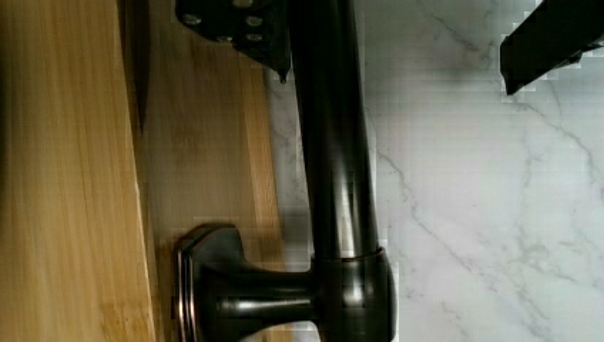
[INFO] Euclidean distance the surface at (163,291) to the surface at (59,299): 25 mm
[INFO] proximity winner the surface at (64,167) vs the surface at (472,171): The surface at (64,167)
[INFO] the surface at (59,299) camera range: 110 mm
